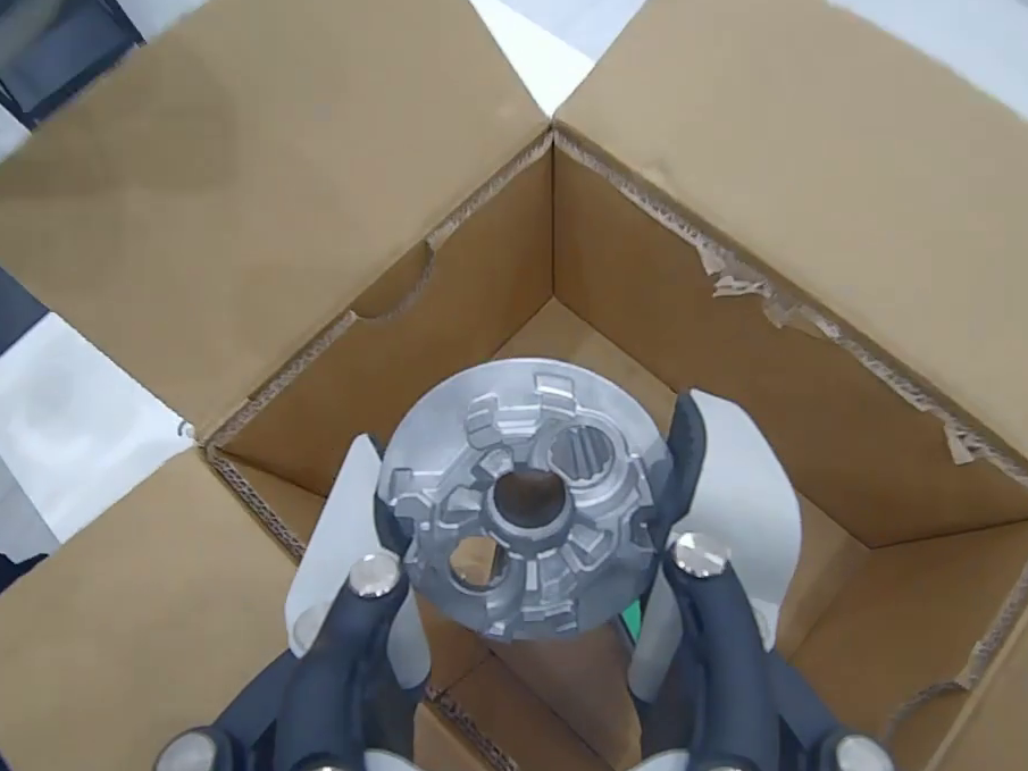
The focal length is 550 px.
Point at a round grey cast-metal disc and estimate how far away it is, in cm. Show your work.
Position in the image: (525, 476)
Opposite edges: (381, 475), (649, 519)
Size in the image = √((649 - 381)² + (519 - 475)²) = 272 px
Real size ≈ 5.1 cm
Depth = focal length · real size / size in the image = 550 · 5.1 / 272 = 10.3 cm
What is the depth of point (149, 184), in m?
0.21
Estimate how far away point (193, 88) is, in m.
0.21
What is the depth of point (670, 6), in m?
0.26
